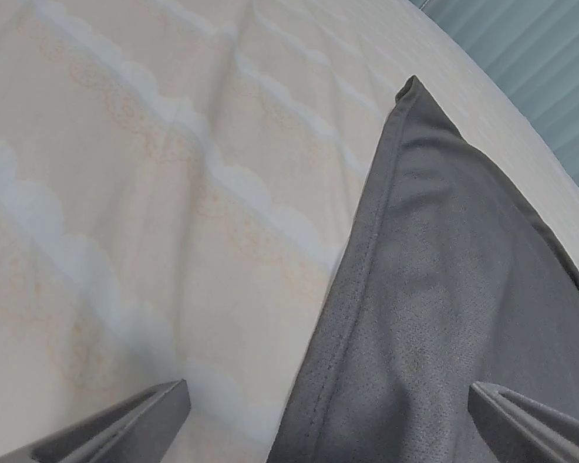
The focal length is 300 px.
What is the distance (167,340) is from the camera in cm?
9.1

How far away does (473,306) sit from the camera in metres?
0.160

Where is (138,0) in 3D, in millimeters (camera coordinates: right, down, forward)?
(-107, -157, 170)

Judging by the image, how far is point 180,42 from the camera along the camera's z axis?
165 mm

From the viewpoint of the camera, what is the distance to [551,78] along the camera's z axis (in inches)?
40.73

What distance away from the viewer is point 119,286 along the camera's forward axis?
0.301ft

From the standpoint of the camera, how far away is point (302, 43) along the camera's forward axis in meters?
0.239

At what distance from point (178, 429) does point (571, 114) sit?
1851mm

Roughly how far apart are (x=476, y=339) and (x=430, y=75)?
40.5 cm

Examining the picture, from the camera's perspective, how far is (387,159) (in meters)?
0.193

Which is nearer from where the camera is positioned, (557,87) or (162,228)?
(162,228)

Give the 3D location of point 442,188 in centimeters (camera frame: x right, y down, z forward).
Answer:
(11.4, -3.4, 21.0)

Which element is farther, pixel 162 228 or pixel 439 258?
pixel 439 258

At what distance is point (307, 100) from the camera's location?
0.639 feet

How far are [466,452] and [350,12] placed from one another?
499 millimetres

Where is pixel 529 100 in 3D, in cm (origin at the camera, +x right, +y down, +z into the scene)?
(115.3, -66.3, 114.7)

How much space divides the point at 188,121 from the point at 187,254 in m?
0.067

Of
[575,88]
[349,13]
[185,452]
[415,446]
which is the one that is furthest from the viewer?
[575,88]

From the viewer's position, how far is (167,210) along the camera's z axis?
112mm

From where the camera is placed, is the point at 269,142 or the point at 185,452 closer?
the point at 185,452

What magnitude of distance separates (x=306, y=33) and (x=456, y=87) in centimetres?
36.4

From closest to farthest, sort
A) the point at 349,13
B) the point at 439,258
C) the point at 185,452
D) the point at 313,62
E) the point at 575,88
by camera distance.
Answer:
the point at 185,452
the point at 439,258
the point at 313,62
the point at 349,13
the point at 575,88

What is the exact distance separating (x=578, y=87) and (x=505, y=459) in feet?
5.793
